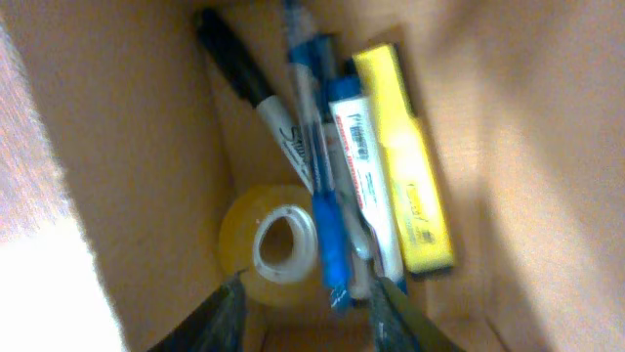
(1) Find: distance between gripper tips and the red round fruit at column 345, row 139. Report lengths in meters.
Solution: red round fruit not found
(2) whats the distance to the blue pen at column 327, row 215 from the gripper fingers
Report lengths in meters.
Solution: 0.051 metres
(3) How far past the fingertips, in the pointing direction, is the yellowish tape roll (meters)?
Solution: 0.051 metres
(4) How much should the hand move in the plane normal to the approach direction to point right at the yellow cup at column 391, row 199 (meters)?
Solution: not in this picture
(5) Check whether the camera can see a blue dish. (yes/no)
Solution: no
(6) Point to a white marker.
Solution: column 361, row 167
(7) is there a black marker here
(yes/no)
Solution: yes
